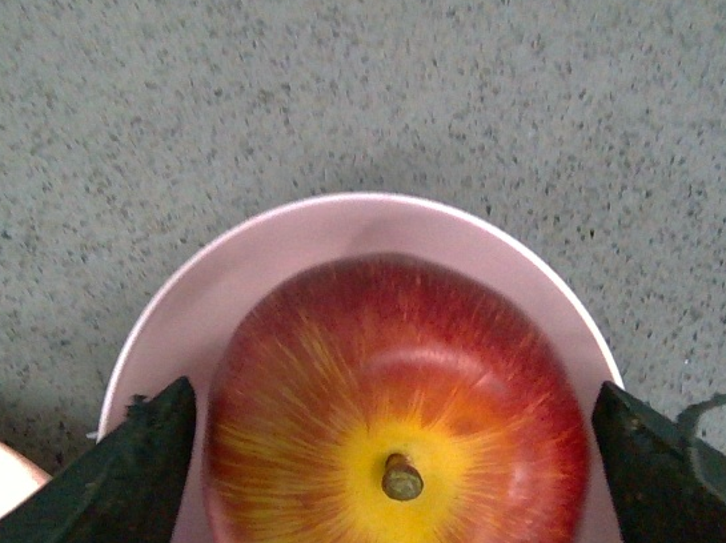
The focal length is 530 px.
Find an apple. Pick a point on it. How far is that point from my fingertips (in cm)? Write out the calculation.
Where the fingertips would meet: pixel (394, 398), depth ~ 10.2 cm
Apple: pixel (397, 475), depth ~ 8.3 cm
Forward = object depth - fingertip depth = 8.3 - 10.2 = -1.9 cm
Right of the fingertips ~ -0.1 cm
Down from the fingertips ~ 0.9 cm
Total distance = sqrt(forward**2 + right**2 + down**2) = sqrt((-1.9)**2 + (-0.1)**2 + 0.9**2) = 2.1 cm
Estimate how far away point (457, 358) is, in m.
0.087
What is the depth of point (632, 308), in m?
0.174
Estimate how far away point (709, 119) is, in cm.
19.3
